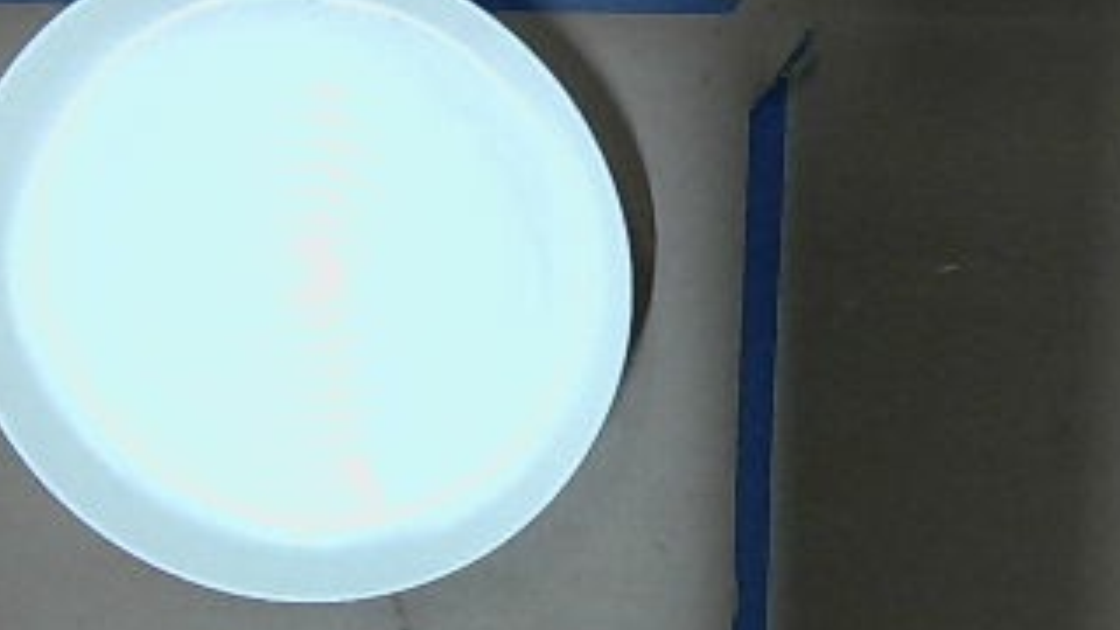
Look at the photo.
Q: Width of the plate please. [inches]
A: 7.3
